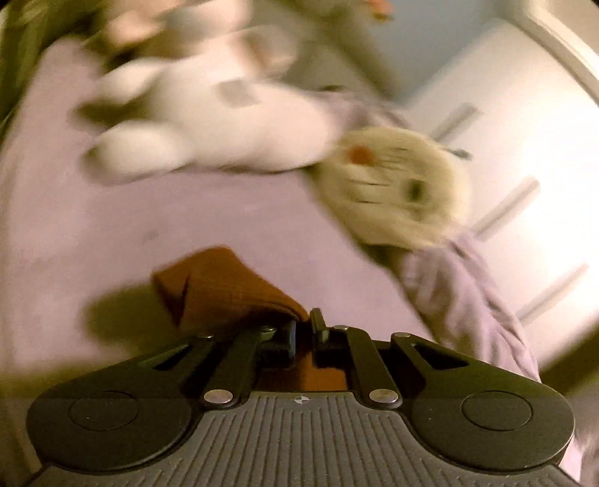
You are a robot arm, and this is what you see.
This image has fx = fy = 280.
lilac blanket in view:
true
the point at (373, 290) to the white plush toy at (210, 124) straight line:
369 millimetres
direct distance the point at (434, 105)–the point at (173, 217):
2475 millimetres
